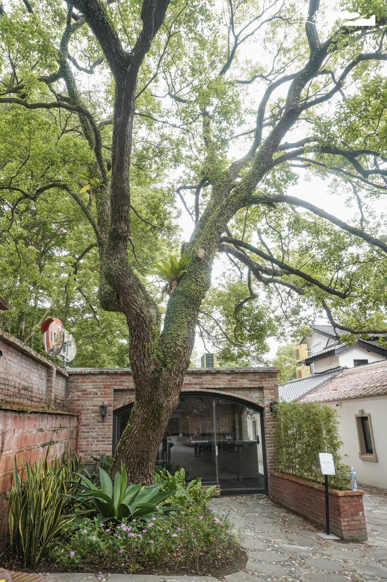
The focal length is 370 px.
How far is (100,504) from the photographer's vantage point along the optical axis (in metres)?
4.06

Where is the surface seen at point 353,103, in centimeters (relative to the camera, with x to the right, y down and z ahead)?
(242, -285, 566)

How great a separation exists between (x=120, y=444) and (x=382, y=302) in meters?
5.02

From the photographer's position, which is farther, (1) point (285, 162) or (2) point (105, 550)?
(1) point (285, 162)

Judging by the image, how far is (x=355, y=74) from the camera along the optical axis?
6.75 m

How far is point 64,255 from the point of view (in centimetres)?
1455

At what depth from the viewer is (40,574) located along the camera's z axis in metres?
3.24

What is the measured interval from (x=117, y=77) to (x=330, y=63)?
538cm

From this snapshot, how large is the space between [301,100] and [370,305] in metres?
4.03

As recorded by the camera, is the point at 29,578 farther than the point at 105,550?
No

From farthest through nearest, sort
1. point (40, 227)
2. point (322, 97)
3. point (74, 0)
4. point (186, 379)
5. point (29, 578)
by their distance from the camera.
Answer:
point (40, 227), point (186, 379), point (322, 97), point (74, 0), point (29, 578)

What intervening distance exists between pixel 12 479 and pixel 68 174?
16.0 ft

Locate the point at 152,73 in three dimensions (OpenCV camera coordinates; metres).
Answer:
(-0.84, -4.45, 7.63)

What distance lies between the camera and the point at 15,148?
19.4 ft

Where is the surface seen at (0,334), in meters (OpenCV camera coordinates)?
(-1.95, 0.43, 3.75)

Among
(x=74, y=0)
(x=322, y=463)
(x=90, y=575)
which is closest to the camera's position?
(x=90, y=575)

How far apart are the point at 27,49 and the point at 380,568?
7.54 meters

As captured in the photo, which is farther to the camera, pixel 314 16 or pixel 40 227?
pixel 40 227

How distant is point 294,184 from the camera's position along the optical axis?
7.34 meters

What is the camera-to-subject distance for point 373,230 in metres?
7.28

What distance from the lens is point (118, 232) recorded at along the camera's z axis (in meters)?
5.20

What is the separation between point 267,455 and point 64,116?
10.0m

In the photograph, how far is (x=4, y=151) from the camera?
235 inches
